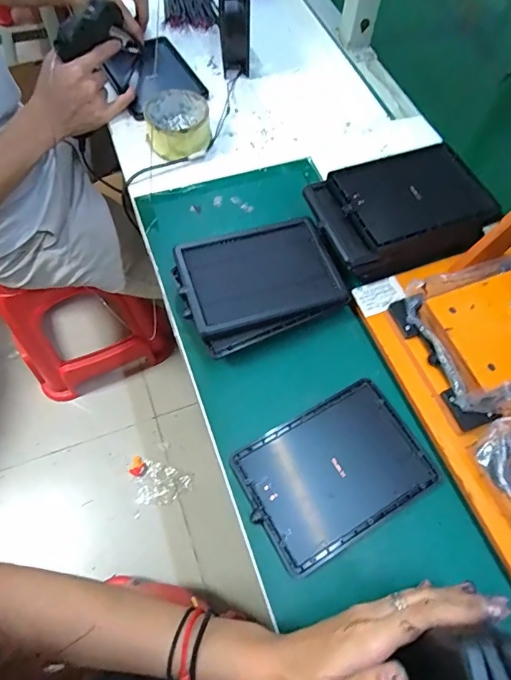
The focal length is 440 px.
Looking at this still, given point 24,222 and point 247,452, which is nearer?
point 247,452

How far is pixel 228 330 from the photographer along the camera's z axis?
437 millimetres

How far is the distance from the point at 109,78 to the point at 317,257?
41.6 centimetres

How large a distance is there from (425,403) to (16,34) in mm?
2210

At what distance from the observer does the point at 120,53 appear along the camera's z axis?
642 millimetres

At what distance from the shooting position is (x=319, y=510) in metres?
0.396

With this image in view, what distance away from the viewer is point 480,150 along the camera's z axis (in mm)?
1044

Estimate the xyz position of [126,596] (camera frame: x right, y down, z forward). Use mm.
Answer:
(-100, 199, 340)

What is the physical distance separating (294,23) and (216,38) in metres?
0.130

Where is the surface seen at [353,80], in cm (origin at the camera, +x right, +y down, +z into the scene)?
(14.9, -39.6, 66.7)

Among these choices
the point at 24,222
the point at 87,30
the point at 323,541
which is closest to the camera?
the point at 323,541

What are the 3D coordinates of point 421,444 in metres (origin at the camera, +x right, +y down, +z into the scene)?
(0.159, 0.100, 0.420)

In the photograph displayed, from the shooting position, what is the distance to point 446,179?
49.9cm

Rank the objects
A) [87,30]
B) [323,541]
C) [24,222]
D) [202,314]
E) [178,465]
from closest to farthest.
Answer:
[323,541] → [202,314] → [87,30] → [24,222] → [178,465]

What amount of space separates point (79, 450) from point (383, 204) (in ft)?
3.293

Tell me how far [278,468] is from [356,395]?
0.107 metres

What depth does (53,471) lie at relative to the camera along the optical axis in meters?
1.124

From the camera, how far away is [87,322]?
1.380 metres

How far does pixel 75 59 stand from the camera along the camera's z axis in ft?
1.865

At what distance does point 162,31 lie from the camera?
71.4 centimetres

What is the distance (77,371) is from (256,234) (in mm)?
804

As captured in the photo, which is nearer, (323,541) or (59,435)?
(323,541)

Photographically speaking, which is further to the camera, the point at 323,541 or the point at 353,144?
the point at 353,144
